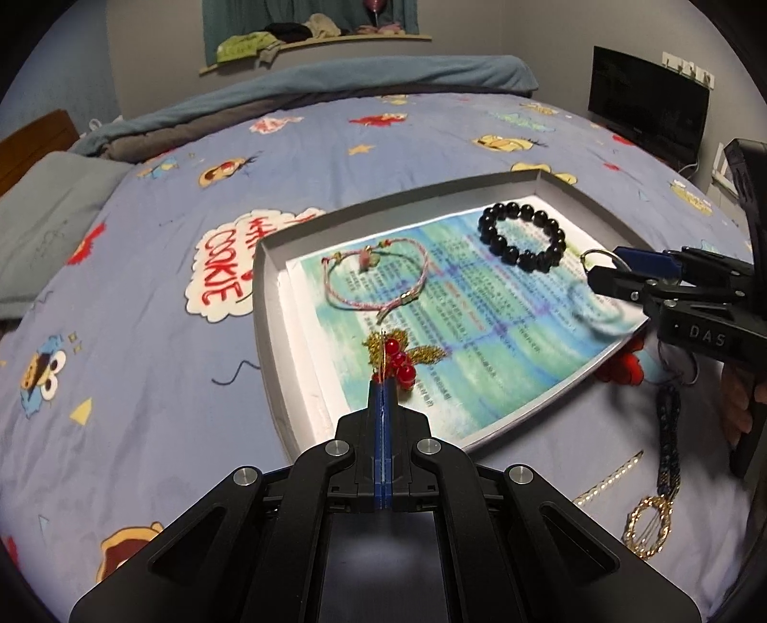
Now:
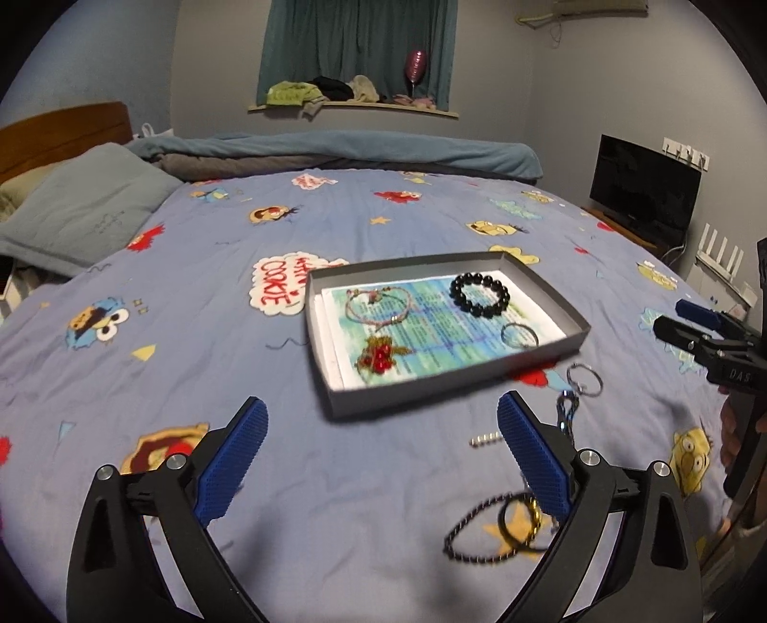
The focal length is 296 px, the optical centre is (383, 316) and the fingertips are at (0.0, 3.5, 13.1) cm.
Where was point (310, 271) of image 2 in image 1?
[265, 237]
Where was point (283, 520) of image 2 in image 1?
out of view
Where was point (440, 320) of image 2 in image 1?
[478, 285]
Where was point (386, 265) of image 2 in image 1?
[378, 207]
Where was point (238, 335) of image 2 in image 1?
[177, 367]
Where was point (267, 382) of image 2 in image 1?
[219, 450]
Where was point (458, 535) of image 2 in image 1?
out of view
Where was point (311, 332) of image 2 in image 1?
[269, 344]
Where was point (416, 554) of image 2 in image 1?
out of view
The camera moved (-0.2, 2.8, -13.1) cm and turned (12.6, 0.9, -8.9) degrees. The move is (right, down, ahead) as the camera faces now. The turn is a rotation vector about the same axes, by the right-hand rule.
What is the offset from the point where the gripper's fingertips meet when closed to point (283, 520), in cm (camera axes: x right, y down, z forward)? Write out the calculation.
In image 1: out of view, so can't triangulate
Estimated depth: about 15.0 cm
Right of the camera: about -6.5 cm
Down from the camera: about 13.2 cm
Offset = (right, down, depth) - fingertips = (-6.5, 13.2, 15.0) - (0.0, 3.5, 13.1) = (-6.5, 9.7, 1.9) cm
Would closing now pinch that exact spot? no
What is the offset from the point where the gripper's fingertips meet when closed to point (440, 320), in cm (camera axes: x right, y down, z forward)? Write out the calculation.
In image 1: (478, 285)
Lens distortion: small
Corrected for the turn = (478, 285) rotated by (-12.6, -0.9, 8.9) degrees = (472, 365)
Disparity in y = 365 - 320 = 45 px
Pixels from centre = 365 - 316 = 49 px
Depth = (focal length * move down - pixels from centre * move ahead) / disparity = (296 * 2.8 - 49 * (-13.1)) / 45 = (828.8 - (-641.9)) / 45 = 1470.7 / 45 = 32.7 cm
Right of the camera = (x - centre x) * depth / focal length = (440 - 383) * 32.7 / 296 = 6.3 cm
Down from the camera = (y - centre y) * depth / focal length = (320 - 316) * 32.7 / 296 = 0.4 cm
Offset = (right, down, depth) - fingertips = (6.3, 0.4, 32.7) - (0.0, 3.5, 13.1) = (6.3, -3.1, 19.6) cm
Would closing now pinch that exact spot? no
